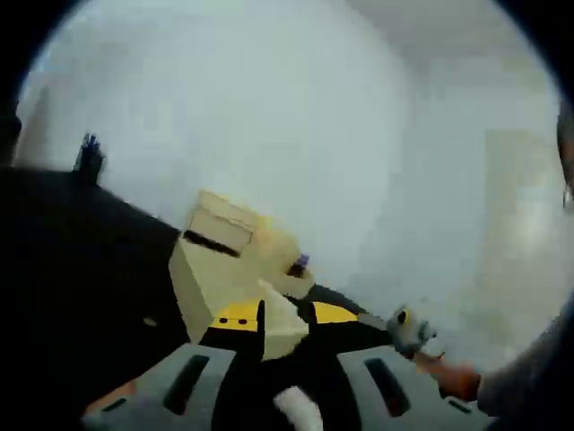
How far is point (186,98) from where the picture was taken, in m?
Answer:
About 0.432 m.
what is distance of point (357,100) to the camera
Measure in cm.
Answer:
70.9 cm or so.
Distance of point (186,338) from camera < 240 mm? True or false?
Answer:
true
